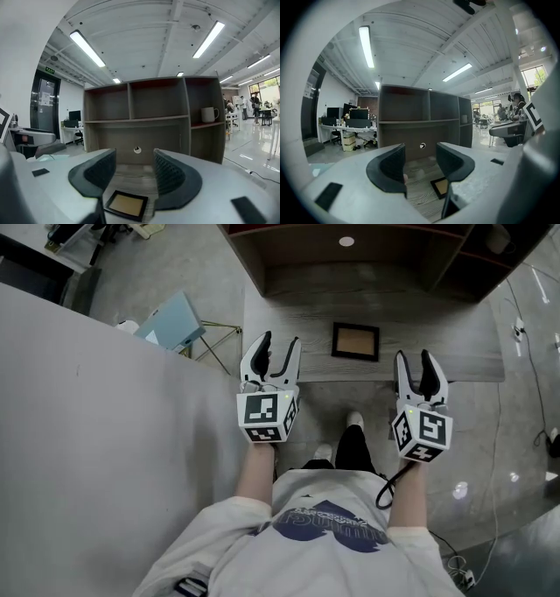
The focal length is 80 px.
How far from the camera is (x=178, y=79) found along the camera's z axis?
1.392 ft

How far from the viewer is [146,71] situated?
10.527 ft

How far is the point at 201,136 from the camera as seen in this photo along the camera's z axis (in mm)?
505

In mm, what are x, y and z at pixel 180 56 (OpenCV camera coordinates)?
(1364, -1809, 2234)

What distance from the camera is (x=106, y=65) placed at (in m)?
2.517

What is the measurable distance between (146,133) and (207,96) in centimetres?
51.6

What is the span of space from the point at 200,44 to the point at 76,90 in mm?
4936

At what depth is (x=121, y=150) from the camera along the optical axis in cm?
55.9

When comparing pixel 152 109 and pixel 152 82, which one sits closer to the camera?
pixel 152 82

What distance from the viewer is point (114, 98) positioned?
0.567 m

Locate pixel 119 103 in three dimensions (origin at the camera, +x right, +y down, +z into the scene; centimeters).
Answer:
(-14.1, -5.9, 56.2)

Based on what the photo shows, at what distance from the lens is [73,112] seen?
228.2 cm

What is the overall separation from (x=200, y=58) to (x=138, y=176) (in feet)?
11.827

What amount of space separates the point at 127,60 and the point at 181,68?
225.7 centimetres

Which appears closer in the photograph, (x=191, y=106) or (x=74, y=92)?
(x=191, y=106)

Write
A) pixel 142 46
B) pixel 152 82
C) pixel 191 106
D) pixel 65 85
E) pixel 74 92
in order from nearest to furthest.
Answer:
pixel 152 82, pixel 191 106, pixel 142 46, pixel 65 85, pixel 74 92

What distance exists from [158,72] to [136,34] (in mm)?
1876

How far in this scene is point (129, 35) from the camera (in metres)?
1.446

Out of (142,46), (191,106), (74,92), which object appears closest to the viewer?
(191,106)

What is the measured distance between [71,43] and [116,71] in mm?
1945

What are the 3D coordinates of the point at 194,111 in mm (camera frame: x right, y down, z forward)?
(379, -3, 513)

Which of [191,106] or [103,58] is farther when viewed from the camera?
[103,58]

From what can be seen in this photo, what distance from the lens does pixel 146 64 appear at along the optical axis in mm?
2709
